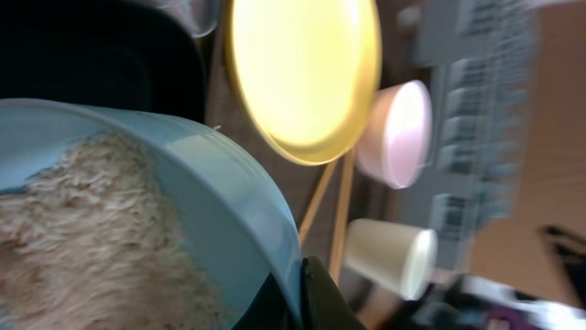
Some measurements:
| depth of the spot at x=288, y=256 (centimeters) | 8.0 |
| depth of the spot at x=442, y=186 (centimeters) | 42.5 |
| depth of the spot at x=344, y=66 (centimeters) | 30.0 |
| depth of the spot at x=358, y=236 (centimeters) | 33.4 |
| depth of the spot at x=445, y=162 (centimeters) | 42.3 |
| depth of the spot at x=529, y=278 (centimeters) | 78.9 |
